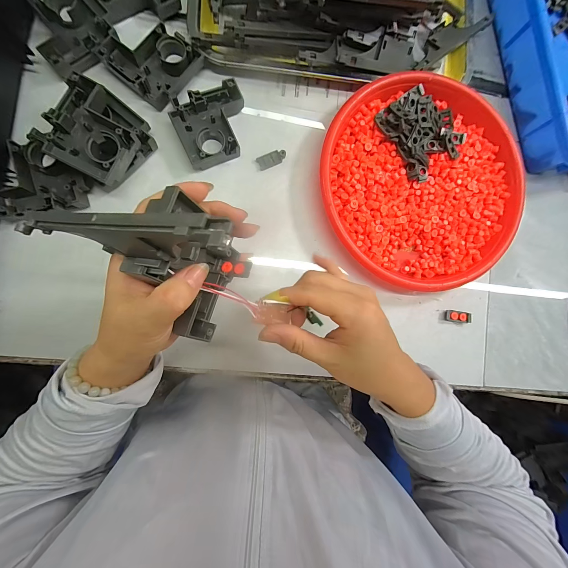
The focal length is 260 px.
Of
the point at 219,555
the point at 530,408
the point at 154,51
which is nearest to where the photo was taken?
the point at 219,555

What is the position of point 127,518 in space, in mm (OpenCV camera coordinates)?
(-96, 145, 162)

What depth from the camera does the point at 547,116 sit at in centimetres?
32.2

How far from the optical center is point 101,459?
254mm

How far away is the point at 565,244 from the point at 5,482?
0.685 meters

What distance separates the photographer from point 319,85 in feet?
1.080

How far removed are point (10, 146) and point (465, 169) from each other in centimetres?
50.1

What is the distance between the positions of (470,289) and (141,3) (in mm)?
521

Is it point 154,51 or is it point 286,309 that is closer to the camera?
point 286,309

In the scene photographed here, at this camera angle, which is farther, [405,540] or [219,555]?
[405,540]

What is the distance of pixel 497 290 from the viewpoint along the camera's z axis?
35.2 centimetres

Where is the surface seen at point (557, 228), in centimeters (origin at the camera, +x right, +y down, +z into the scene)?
(38.7, -7.9, 37.2)

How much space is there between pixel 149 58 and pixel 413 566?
1.625 feet

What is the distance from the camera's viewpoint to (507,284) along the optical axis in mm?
354

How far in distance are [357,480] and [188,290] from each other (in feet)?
0.644

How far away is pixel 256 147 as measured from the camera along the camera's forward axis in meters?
0.310

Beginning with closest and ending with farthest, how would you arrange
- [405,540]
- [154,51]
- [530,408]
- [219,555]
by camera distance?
1. [219,555]
2. [405,540]
3. [154,51]
4. [530,408]

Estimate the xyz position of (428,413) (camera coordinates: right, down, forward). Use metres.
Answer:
(0.118, 0.105, 0.214)

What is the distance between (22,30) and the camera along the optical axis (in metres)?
0.268

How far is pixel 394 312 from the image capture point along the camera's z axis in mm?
338

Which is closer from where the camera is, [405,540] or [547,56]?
[405,540]

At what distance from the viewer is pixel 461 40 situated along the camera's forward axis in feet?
1.079

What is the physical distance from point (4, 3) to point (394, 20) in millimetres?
389
